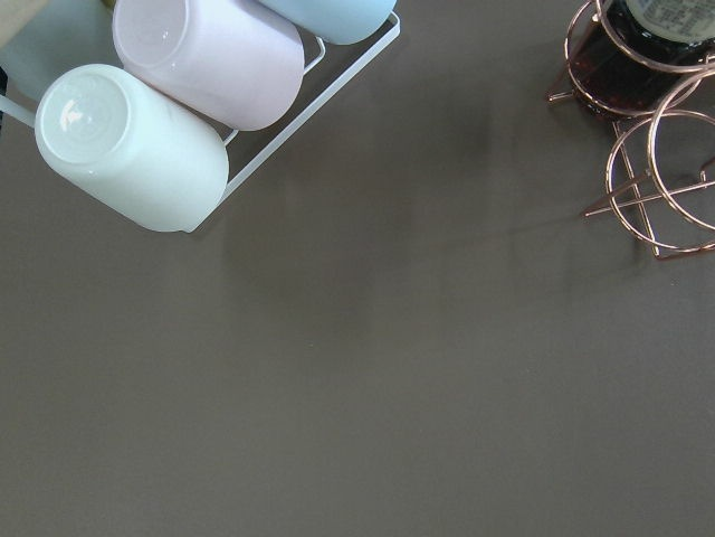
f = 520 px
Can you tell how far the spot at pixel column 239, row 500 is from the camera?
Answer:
385 millimeters.
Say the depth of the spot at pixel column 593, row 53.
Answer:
318 millimeters.
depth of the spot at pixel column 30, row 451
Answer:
401 millimeters.
